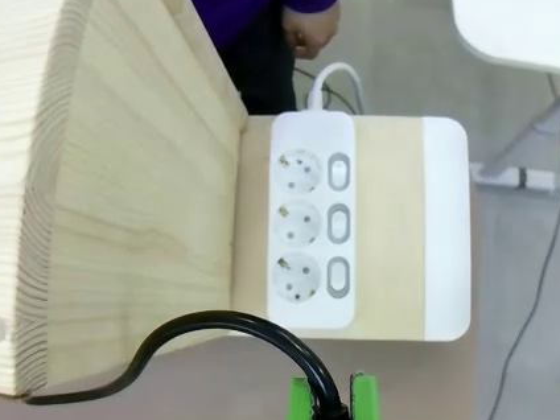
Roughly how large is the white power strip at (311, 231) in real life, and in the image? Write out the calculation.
Physical span: about 17.6 cm
Edge pixels: (311, 111), (311, 328)
Span in pixels = 328 - 111 = 217 px
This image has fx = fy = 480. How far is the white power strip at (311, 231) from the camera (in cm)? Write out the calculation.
Depth = focal length * physical span / span in pixels = 480 * 17.6 / 217 = 38.9 cm
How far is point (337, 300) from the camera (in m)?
0.366
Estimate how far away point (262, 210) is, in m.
0.414
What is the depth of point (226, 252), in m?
0.391
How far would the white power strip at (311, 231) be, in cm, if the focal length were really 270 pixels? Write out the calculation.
Depth = focal length * physical span / span in pixels = 270 * 17.6 / 217 = 21.9 cm
